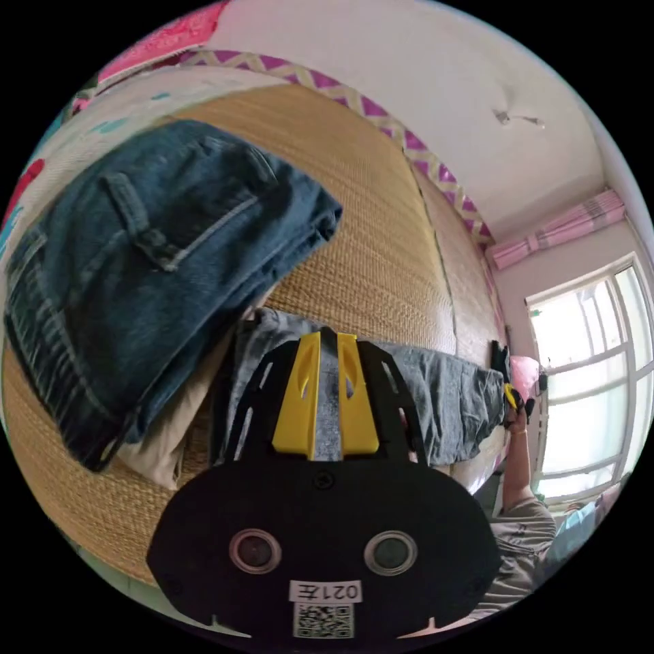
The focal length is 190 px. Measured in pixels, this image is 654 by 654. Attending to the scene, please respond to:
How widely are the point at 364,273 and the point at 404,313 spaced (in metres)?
0.111

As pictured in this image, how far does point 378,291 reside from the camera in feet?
1.053

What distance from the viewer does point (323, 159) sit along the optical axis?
358mm

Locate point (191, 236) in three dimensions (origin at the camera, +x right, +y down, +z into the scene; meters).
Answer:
(-0.102, -0.070, 0.111)

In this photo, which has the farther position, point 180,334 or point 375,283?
point 375,283

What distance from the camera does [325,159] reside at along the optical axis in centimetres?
36.6

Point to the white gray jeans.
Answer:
(443,395)

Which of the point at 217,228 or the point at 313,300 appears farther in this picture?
the point at 313,300

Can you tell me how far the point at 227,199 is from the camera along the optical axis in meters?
0.131

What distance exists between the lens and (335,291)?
0.888ft

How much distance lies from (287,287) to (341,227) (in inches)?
6.68

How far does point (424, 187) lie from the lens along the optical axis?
80.9 cm

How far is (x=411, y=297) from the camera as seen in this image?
377 mm

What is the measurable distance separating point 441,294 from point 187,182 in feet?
1.895

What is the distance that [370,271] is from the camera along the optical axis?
0.324m

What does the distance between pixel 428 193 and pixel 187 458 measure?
1.296 metres

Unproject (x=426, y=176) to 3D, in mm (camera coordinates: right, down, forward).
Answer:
(701, -1108, 1007)

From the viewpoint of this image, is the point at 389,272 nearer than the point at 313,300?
No
